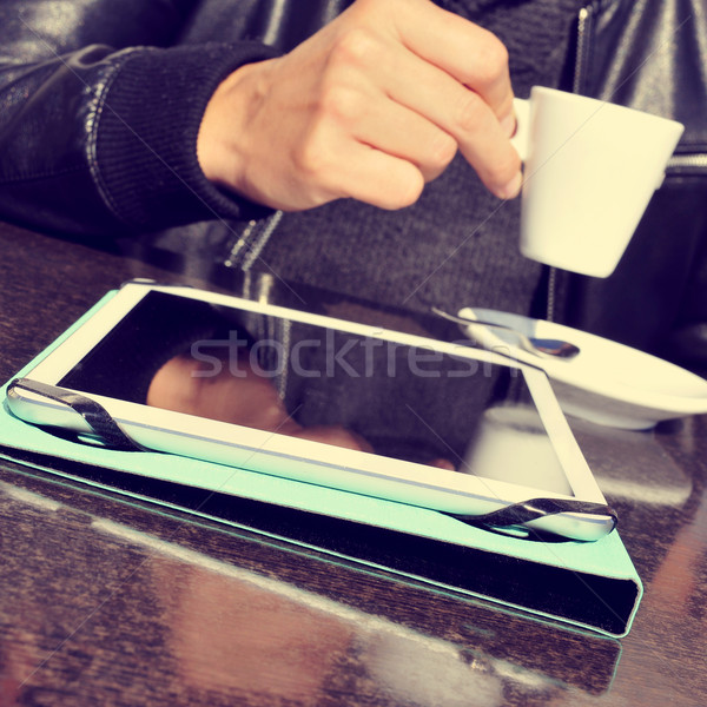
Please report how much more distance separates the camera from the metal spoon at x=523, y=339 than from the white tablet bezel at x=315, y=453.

132 mm

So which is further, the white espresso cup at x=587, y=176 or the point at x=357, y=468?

The white espresso cup at x=587, y=176

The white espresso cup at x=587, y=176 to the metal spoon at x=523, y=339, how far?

73 mm

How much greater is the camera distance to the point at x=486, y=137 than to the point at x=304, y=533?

116 mm

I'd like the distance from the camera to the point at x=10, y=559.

256 mm

